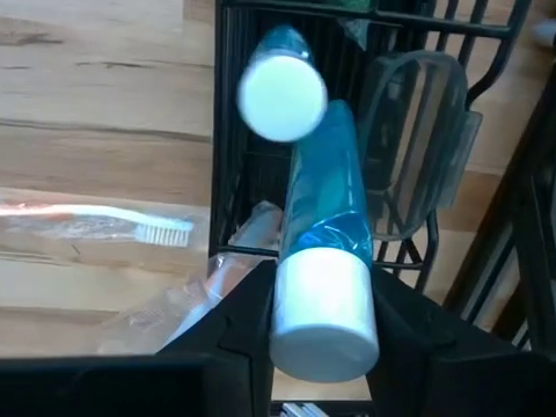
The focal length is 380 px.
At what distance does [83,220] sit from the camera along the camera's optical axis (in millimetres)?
218

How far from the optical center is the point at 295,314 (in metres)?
0.076

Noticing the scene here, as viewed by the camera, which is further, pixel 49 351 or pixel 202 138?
pixel 49 351

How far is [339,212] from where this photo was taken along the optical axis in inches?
3.90

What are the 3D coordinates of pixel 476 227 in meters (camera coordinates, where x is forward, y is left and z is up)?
(0.248, -0.133, -0.013)

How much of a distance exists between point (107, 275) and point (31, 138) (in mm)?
93

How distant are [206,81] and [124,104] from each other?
0.142 ft

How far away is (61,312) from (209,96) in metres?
0.178

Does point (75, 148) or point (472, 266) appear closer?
point (75, 148)

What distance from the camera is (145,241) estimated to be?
0.229 meters

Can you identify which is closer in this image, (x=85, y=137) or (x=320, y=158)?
(x=320, y=158)

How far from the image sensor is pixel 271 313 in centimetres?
8.0

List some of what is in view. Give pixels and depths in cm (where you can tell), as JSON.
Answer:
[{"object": "black wire holder", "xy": [361, 15]}, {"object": "teal toothpaste tube", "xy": [327, 248], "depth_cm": 8.8}]

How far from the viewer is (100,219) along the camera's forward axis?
0.718 ft

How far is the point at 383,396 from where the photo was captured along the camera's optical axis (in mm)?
77

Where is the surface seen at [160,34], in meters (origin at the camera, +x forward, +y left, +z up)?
(0.174, 0.055, 0.081)

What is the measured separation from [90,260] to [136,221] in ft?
0.136

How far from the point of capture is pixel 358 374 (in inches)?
3.17
